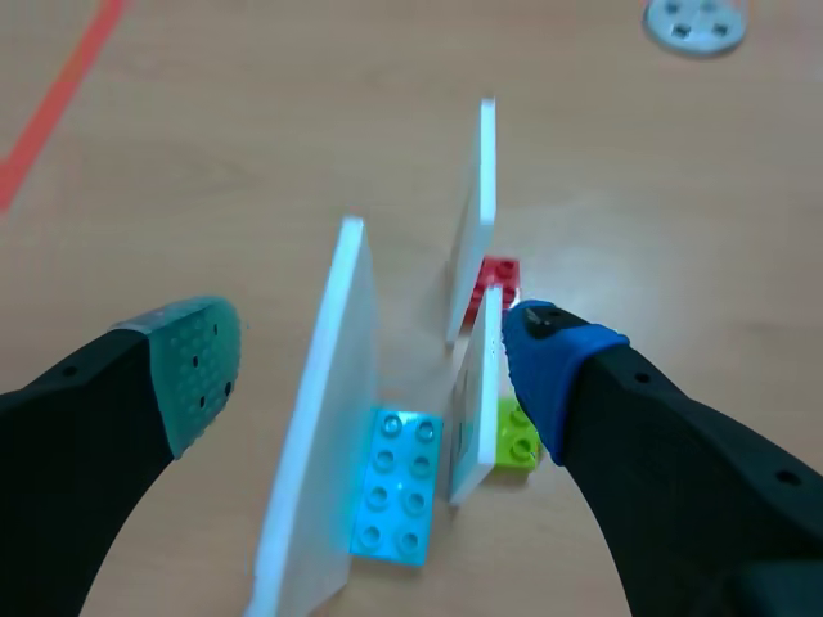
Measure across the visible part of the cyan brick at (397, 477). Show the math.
Real span ~ 6.6 cm
Edges: (387, 560), (405, 412)
Apparent span = sqrt((405 - 387)**2 + (560 - 412)**2) = 149 px
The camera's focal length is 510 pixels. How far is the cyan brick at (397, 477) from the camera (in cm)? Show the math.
Depth = focal length * real span / apparent span = 510 * 6.6 / 149 = 22.6 cm
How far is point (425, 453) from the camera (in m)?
0.239
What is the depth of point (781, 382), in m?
0.286
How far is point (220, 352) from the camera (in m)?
0.125
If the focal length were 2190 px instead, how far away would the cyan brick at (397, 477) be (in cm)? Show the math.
Depth = focal length * real span / apparent span = 2190 * 6.6 / 149 = 97.0 cm
